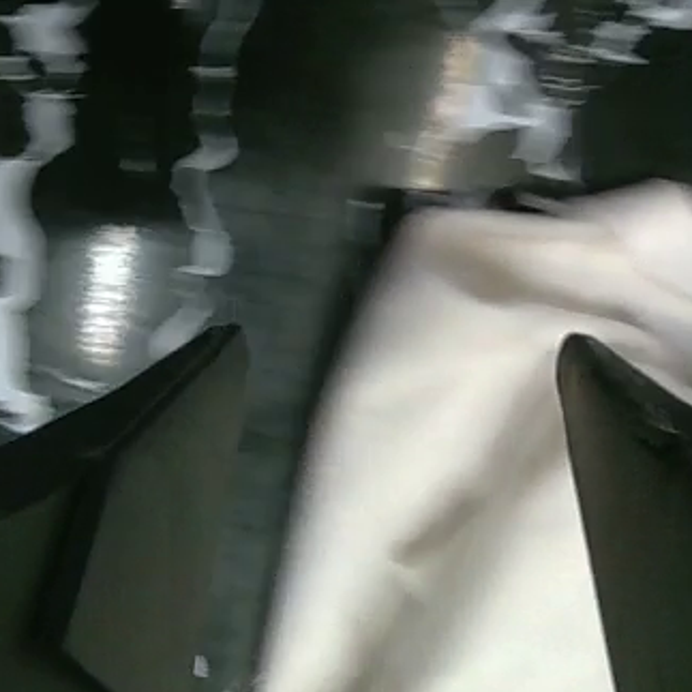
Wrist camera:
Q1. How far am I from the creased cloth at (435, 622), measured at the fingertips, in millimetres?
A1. 116

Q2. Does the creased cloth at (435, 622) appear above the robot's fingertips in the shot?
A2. no

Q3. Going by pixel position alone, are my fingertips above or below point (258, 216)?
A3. below

